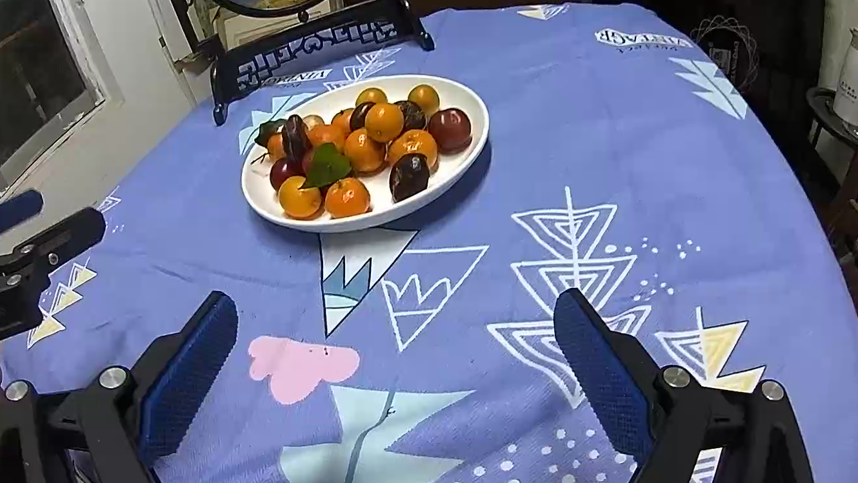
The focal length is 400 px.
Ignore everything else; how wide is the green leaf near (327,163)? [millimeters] about 41 mm
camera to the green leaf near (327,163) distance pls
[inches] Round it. about 14 in
